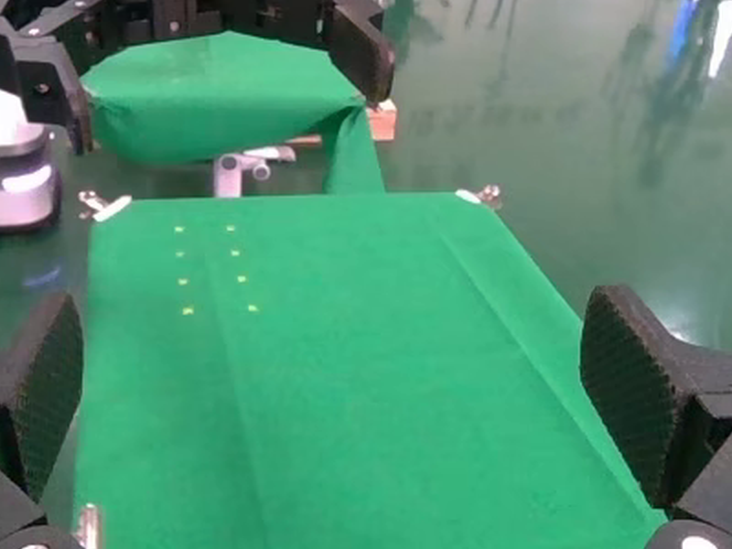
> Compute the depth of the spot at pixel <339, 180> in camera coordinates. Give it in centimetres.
143.3 cm
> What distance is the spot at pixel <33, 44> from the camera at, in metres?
0.250 m
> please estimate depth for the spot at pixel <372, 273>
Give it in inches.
37.4 in
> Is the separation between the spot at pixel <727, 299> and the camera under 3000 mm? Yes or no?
Yes
